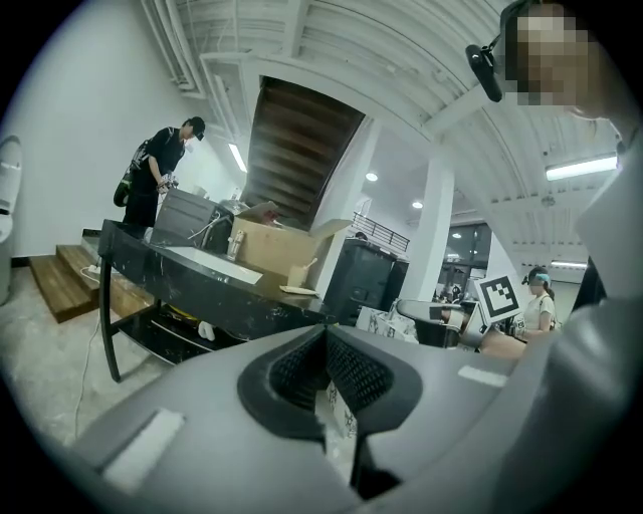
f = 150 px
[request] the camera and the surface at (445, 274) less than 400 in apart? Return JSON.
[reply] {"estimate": true}
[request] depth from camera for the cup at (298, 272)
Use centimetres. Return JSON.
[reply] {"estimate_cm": 68.4}
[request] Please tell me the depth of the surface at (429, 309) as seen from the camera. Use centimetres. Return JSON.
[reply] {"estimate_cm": 19.9}
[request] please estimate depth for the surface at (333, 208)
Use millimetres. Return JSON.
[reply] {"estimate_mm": 1622}
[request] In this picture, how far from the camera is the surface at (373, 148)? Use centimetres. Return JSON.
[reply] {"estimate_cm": 126.5}
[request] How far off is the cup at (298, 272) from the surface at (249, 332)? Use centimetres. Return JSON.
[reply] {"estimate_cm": 33.7}
